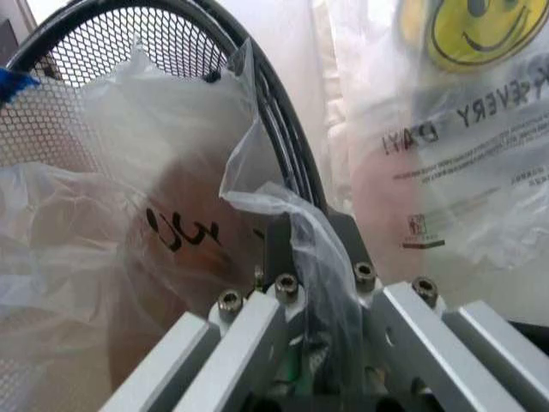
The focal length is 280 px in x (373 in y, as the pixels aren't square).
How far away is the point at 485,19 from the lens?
0.225m

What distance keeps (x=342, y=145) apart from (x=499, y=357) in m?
0.296

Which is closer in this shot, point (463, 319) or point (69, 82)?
point (463, 319)

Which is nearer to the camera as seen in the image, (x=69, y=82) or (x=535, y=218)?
(x=69, y=82)

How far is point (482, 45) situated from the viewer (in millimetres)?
232

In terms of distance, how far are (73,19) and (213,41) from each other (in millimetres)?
74

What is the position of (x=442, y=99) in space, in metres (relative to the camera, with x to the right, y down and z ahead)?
(0.152, -0.074, 0.248)

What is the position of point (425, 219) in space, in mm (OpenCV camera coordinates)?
(146, 7, 265)

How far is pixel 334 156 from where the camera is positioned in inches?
14.50

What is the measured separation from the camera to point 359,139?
31.1 cm

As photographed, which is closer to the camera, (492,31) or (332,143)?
(492,31)

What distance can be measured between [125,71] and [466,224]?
11.47 inches

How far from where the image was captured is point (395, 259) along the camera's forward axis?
29.5cm

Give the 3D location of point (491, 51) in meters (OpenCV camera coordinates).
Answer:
(0.186, -0.101, 0.232)

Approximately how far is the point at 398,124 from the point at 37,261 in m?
0.298

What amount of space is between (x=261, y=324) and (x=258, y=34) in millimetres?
383

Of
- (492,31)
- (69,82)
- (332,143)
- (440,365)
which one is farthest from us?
(332,143)

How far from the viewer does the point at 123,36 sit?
14.4 centimetres

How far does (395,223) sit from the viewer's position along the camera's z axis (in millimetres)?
285

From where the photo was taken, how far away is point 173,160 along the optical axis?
166 mm

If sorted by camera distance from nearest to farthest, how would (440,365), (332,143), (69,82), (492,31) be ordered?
(440,365)
(69,82)
(492,31)
(332,143)

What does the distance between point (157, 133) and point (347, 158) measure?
24.2 centimetres

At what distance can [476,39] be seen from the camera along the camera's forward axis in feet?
0.760
